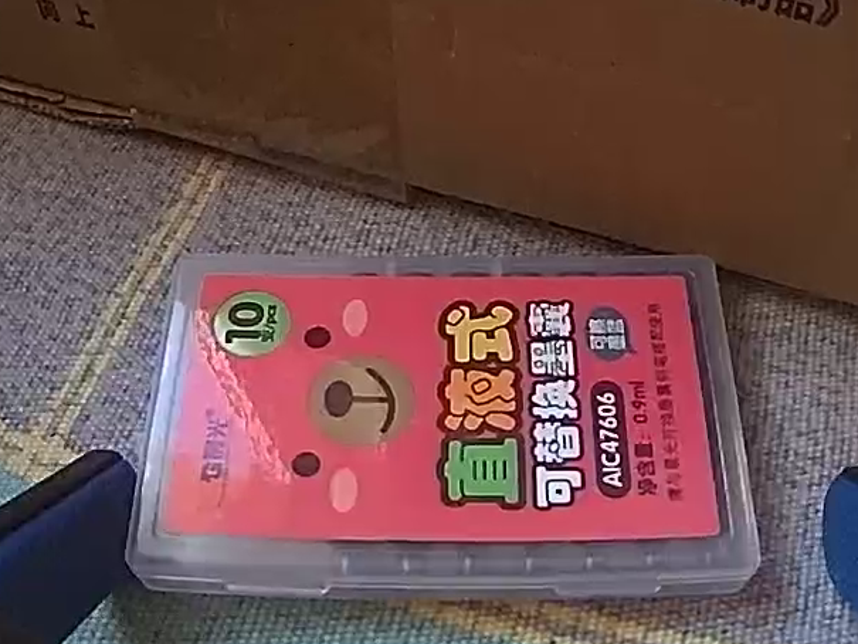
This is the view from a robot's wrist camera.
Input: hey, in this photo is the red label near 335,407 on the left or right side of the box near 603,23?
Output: left
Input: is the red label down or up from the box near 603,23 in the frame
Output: down
